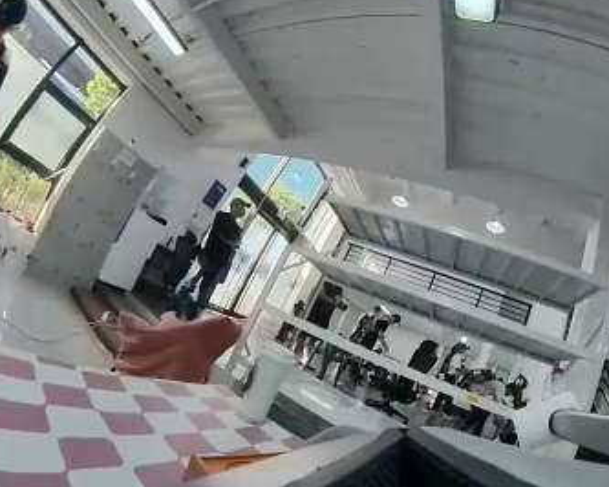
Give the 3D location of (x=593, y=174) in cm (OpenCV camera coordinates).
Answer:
(214.1, -67.1, 139.4)

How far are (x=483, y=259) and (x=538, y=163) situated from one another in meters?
1.096

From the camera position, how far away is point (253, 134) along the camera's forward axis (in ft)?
12.211

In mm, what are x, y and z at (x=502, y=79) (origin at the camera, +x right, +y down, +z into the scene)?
(1191, -1165, 1429)

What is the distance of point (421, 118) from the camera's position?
2157 mm

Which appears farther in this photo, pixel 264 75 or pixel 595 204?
pixel 264 75

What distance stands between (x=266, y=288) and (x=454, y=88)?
192.9 centimetres

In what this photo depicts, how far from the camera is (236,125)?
4025 millimetres

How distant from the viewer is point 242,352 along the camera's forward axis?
1.731 meters

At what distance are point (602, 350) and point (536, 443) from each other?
1.485 meters

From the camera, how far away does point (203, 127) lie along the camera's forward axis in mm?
4498

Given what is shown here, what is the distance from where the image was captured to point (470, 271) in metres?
1.762

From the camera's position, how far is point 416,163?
2438mm

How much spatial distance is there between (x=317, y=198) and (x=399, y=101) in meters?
1.119

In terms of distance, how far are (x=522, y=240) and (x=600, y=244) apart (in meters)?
4.764

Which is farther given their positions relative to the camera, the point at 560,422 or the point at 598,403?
the point at 598,403

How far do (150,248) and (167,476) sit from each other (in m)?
4.139

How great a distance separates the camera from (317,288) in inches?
91.10

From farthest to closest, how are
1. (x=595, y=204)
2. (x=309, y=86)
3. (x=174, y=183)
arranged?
(x=174, y=183), (x=309, y=86), (x=595, y=204)

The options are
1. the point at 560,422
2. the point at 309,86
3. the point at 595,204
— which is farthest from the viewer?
the point at 309,86

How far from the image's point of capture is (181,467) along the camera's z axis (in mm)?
347

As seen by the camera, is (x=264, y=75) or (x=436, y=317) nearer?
(x=436, y=317)

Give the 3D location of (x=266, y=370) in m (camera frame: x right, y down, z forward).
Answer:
(-0.102, 0.292, 0.626)
